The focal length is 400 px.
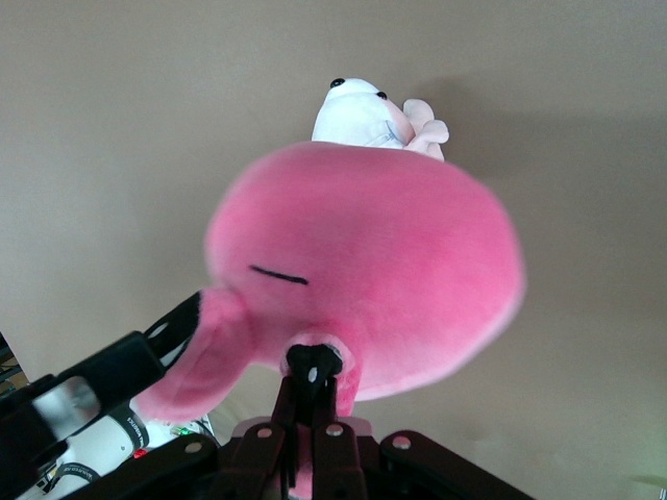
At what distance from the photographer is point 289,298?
0.600 ft

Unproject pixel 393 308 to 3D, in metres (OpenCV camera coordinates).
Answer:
(0.025, 0.025, 0.179)

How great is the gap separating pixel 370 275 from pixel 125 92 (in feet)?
2.125

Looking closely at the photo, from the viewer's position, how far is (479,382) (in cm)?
60.7

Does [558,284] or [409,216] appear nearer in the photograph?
[409,216]

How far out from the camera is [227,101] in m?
0.581

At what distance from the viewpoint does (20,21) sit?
2.221 ft

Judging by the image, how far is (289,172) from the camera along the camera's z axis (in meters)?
0.188

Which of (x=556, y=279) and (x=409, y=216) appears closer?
(x=409, y=216)

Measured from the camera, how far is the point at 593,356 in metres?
0.521

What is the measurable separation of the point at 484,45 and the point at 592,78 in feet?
0.372

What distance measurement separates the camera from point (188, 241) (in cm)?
73.4

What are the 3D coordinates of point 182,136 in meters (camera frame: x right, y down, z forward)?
(-0.244, -0.183, 0.640)

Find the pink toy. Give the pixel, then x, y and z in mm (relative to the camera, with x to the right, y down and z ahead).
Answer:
(376, 251), at (18, 0, 180)

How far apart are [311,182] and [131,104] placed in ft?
1.992

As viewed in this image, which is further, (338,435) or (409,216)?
(409,216)

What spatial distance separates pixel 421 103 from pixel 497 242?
0.324 m

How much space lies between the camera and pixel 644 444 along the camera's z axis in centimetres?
54.3
